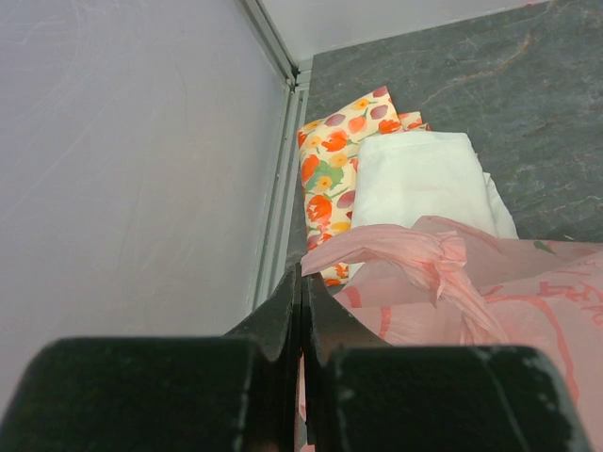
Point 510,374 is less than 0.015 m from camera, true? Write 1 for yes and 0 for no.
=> 0
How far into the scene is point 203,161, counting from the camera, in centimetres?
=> Approximately 49.6 cm.
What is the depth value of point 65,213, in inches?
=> 12.6 in or so.
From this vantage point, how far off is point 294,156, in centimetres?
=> Roughly 63.1 cm.
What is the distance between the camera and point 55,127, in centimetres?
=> Approximately 31.3 cm.
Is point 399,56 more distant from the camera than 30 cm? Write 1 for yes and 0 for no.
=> 1
